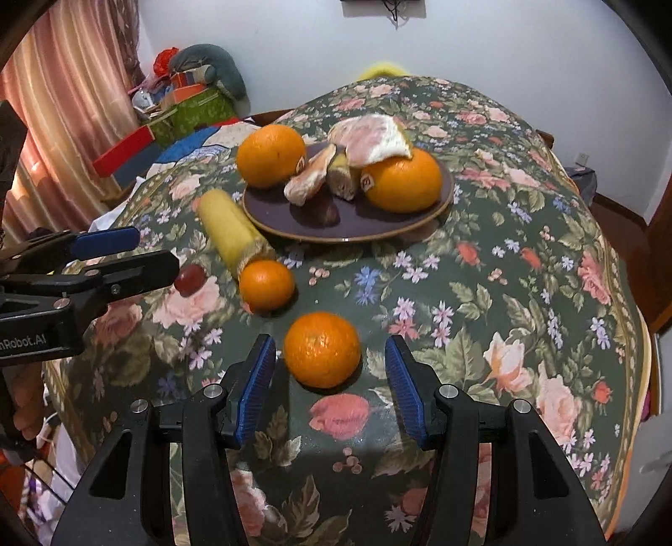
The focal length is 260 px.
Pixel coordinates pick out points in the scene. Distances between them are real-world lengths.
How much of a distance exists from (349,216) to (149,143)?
44.38 inches

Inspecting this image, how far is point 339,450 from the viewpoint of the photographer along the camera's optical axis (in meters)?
0.101

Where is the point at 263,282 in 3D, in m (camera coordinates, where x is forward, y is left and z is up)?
(0.146, 0.037, -0.002)

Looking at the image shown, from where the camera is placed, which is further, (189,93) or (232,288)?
(189,93)

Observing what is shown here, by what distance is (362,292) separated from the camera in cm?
15.7

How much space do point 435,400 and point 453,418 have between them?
11 millimetres

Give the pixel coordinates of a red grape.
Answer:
[190,278]

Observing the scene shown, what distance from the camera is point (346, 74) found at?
109.7 cm

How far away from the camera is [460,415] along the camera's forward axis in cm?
6.3

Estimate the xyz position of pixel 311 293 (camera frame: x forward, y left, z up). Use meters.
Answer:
(0.164, 0.011, -0.010)

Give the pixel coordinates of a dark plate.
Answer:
[378,229]

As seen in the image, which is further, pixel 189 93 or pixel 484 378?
pixel 189 93

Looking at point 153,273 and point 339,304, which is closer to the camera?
point 153,273

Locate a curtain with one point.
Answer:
(63, 105)

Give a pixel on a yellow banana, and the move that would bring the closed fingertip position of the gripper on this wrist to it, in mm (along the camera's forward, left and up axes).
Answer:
(231,229), offset (47, 71, 72)

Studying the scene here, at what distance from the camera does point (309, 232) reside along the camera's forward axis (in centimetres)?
19.2

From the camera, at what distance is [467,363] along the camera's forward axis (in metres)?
0.119

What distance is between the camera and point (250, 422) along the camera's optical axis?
0.072 meters

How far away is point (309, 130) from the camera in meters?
0.370

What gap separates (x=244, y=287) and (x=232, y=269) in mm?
28

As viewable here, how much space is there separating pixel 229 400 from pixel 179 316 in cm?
11.8
